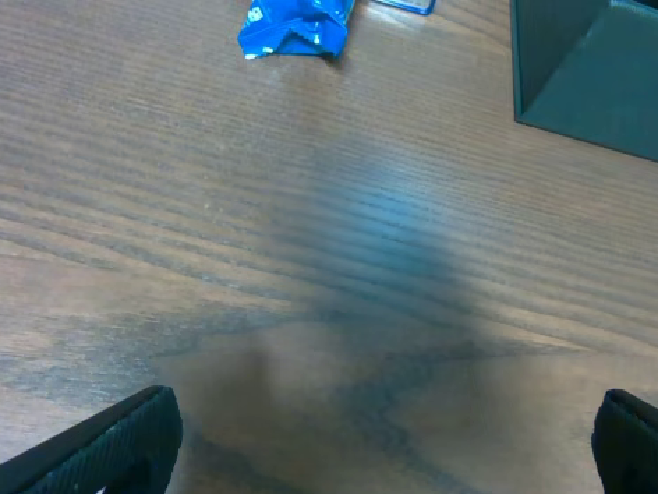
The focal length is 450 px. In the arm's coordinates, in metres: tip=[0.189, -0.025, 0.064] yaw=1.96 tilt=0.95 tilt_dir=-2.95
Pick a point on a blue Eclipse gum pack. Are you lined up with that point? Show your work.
Blue Eclipse gum pack: pixel (292, 27)
Where the gripper would land if lowered straight down: (324, 439)
Offset right in the image ≈ -0.031 m
Offset up in the image ≈ 0.191 m
Image right, in the arm's axes = (cos(yaw), sin(yaw)) = (cos(1.96), sin(1.96)) = (-0.379, 0.925)
Image up, in the arm's axes = (-sin(yaw), cos(yaw)) = (-0.925, -0.379)
Move = offset right × image right + offset up × image up = -0.031 × (-0.379, 0.925) + 0.191 × (-0.925, -0.379) = (-0.165, -0.101) m
New position = tip + move = (0.189, -0.025) + (-0.165, -0.101) = (0.024, -0.126) m
Distance to move = √((-0.165)² + (-0.101)²) = 0.193 m
Lined up (within 0.02 m)? 0.193 ≥ 0.02, so no
